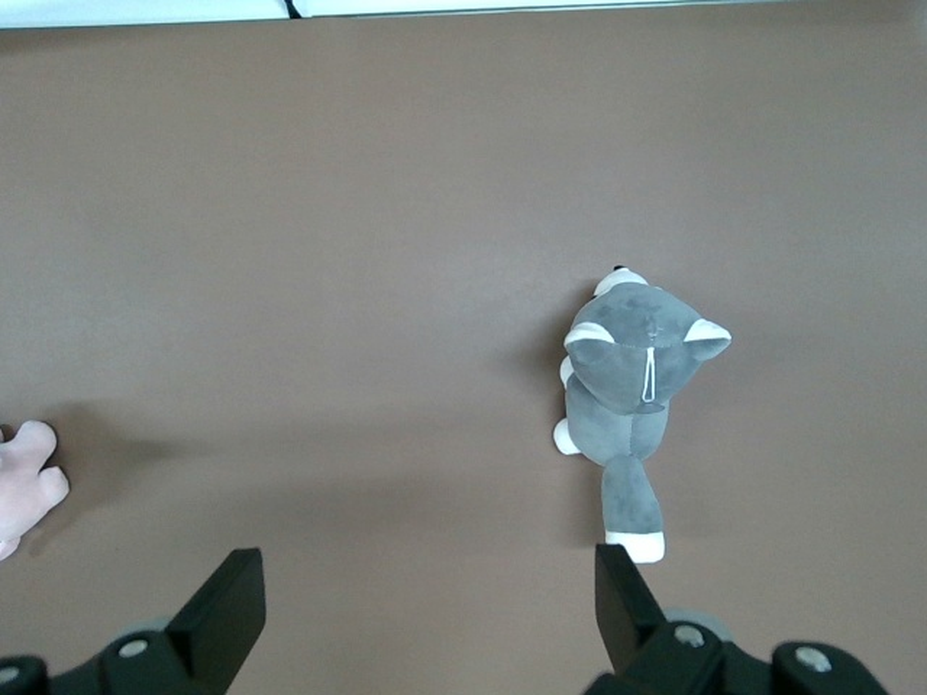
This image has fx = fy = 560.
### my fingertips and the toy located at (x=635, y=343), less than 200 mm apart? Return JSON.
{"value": false}

